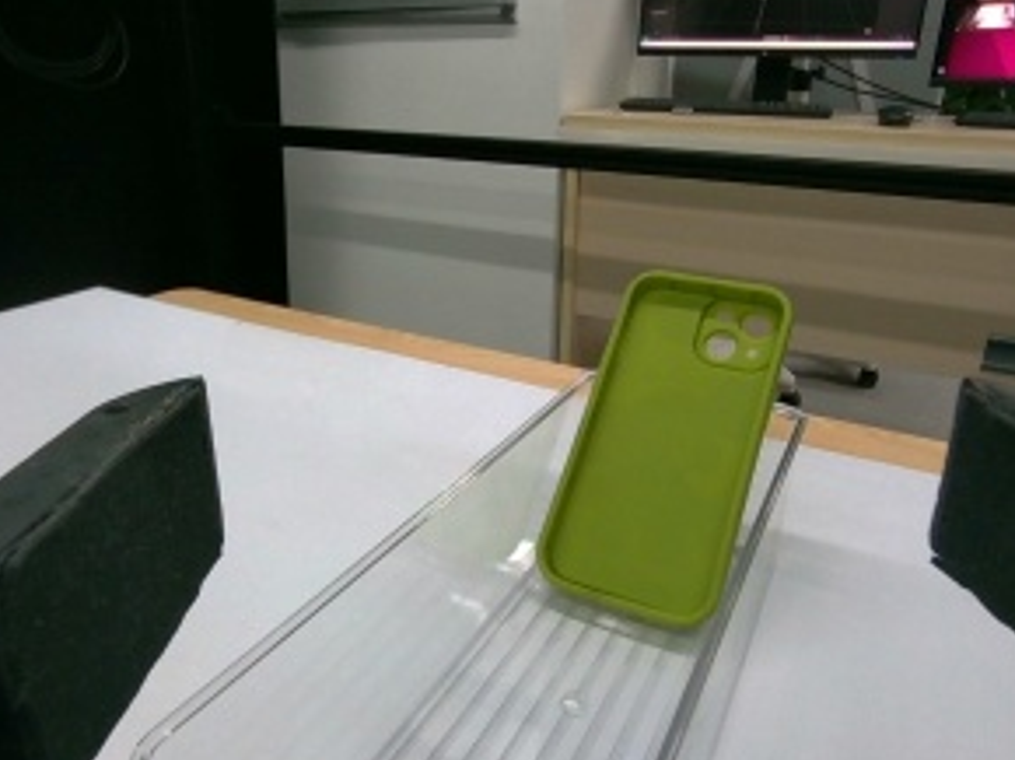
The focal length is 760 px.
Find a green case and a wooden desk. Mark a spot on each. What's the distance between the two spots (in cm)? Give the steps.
Green case: pixel (666, 446), depth ≈ 32.4 cm
Wooden desk: pixel (890, 232), depth ≈ 131.4 cm
Difference in the image plane ≈ 65.0 cm
Depth difference = 131.4 − 32.4 = 99.0 cm
Distance = √(difference in the image plane² + depth difference²) = √(65.0² + 99.0²) = 118.4 cm
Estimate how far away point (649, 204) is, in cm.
151.3
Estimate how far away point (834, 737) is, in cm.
24.7
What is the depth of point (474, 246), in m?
1.706
